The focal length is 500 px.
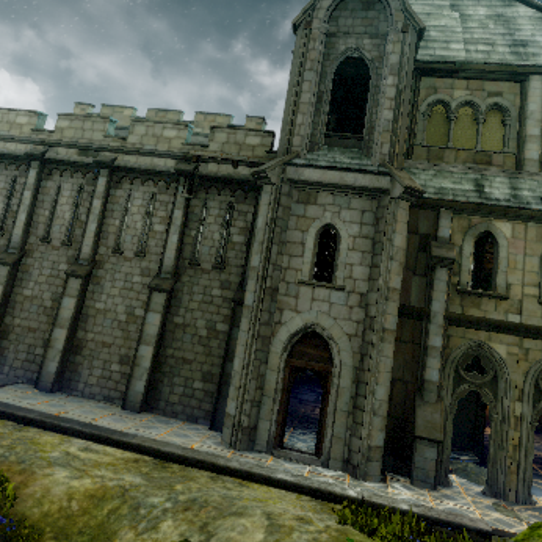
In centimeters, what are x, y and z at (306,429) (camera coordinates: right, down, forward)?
(127, 585, 1992)

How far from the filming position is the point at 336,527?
10492mm

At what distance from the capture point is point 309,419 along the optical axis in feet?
72.7

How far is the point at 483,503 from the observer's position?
48.4 feet

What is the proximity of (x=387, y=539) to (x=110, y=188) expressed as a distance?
15.3 m

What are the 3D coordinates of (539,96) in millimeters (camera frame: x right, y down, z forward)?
(9373, -6177, 17341)

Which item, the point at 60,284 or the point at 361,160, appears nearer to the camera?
the point at 361,160

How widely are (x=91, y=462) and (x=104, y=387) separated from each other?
609 cm

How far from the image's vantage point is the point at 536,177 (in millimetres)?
16852

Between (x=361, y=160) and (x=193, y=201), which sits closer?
(x=361, y=160)

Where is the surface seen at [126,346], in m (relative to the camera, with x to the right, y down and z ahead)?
(-5.38, 2.70, 18.73)

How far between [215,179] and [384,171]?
262 inches

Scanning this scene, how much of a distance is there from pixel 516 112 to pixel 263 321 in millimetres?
11646

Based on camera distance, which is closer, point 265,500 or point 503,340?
point 265,500

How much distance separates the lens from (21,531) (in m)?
10.2

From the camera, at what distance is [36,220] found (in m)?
20.1

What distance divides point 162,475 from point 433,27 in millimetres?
19363

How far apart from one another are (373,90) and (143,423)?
13282mm

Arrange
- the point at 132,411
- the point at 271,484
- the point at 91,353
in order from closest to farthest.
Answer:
1. the point at 271,484
2. the point at 132,411
3. the point at 91,353

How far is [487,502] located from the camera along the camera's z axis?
49.1ft

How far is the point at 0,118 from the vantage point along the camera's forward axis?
68.0 feet

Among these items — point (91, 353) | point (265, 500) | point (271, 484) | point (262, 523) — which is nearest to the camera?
point (262, 523)

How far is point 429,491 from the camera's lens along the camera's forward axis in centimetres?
1489
